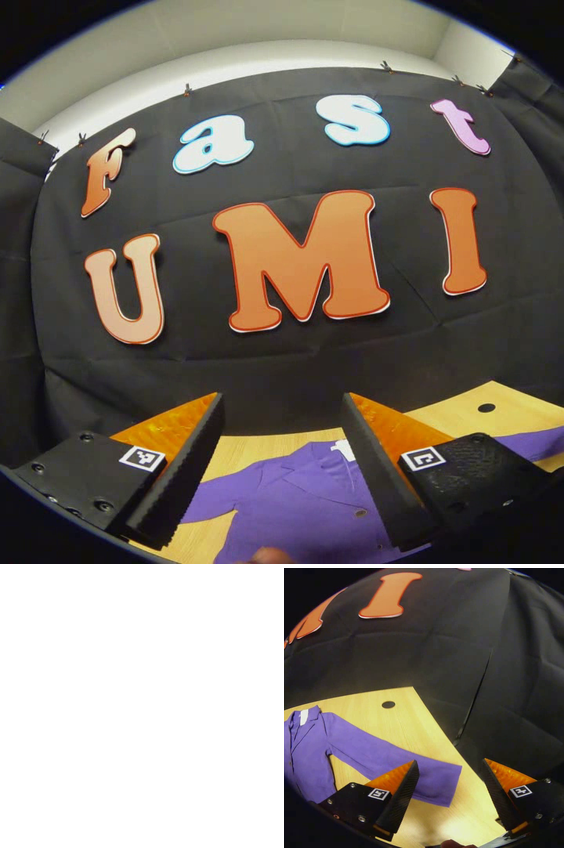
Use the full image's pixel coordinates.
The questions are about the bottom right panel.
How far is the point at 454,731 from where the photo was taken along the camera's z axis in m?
0.966

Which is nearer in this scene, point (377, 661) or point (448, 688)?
point (377, 661)

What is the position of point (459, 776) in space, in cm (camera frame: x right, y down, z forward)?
(7.8, 18.7, 25.1)

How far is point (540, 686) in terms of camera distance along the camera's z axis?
0.361 m

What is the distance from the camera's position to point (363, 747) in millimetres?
304

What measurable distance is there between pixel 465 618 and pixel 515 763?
0.942 metres

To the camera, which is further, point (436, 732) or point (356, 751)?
point (436, 732)

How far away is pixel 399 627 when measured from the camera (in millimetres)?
383

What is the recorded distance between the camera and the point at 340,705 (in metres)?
0.478

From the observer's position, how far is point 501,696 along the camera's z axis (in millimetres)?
555

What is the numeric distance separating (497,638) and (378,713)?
0.651 metres

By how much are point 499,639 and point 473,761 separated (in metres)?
0.995

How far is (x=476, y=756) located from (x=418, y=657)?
86.4cm

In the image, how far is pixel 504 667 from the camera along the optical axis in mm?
485

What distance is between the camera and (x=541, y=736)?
398 mm

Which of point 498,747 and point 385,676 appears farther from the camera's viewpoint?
point 498,747

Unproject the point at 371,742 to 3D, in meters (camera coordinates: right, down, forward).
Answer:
(-0.150, 0.107, 0.324)
